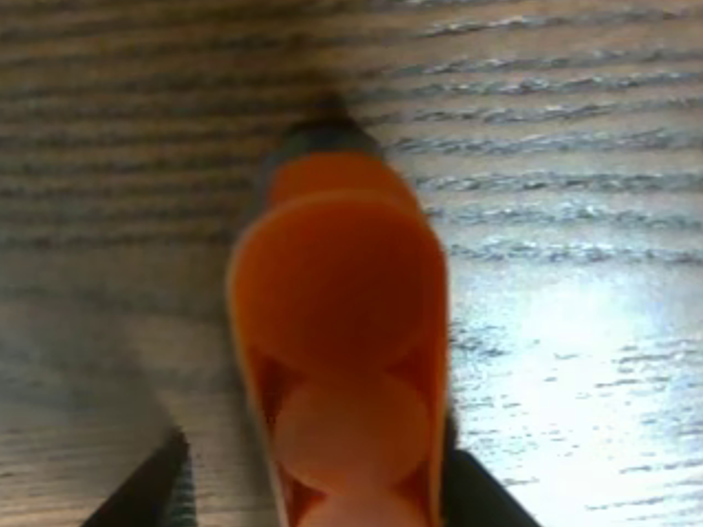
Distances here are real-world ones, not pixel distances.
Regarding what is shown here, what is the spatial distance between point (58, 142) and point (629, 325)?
7.2 cm

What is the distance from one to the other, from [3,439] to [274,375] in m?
0.05

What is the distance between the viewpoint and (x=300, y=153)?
0.247 feet

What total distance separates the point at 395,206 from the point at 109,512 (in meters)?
0.04

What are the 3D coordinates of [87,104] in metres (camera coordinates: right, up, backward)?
(-0.028, 0.017, -0.074)

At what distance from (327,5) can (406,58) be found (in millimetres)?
10

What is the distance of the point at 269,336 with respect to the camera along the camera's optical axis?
64 millimetres

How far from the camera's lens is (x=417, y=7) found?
0.07 meters

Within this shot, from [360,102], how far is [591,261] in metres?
0.04

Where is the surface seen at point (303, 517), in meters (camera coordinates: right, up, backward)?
(-0.005, -0.026, -0.074)

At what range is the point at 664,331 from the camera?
9.4 centimetres

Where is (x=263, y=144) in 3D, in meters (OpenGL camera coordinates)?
(-0.010, 0.013, -0.078)

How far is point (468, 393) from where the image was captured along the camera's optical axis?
0.314 feet

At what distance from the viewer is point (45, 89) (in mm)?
73

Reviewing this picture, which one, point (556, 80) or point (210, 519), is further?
point (210, 519)

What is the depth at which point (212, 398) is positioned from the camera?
0.09 meters

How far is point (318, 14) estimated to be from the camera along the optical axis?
0.237ft

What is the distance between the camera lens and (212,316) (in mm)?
87

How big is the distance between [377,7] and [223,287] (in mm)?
37

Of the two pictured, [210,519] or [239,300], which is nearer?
[239,300]
